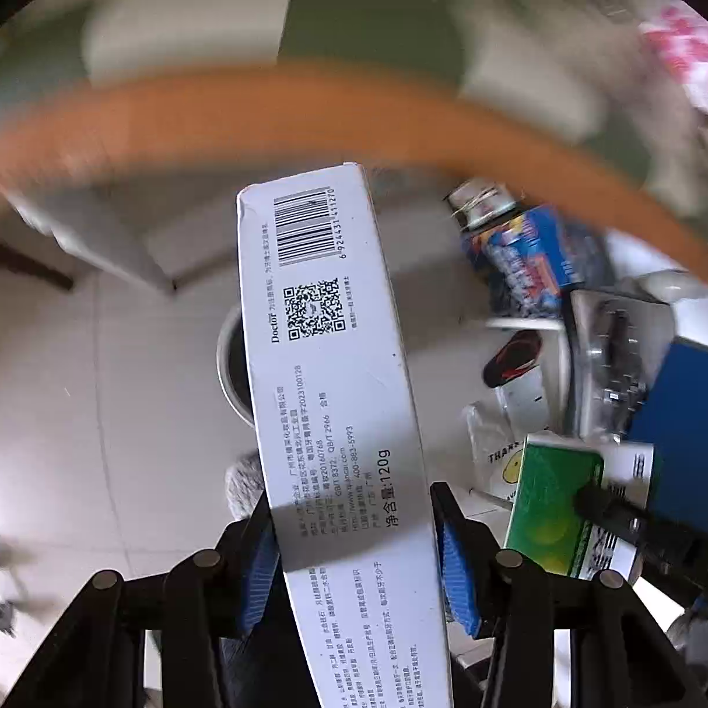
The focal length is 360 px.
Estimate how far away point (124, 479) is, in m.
0.72
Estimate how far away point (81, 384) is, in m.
0.67
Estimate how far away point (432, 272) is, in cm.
88.9
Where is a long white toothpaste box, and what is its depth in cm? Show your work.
Position in the image: (328, 375)
Opposite edges: (263, 473), (420, 445)
Size in pixels = sqrt((420 - 263)^2 + (473 - 445)^2) = 159 px
Physical size ≈ 4.3 cm
Depth = focal length * physical size / size in pixels = 360 * 4.3 / 159 = 9.7 cm
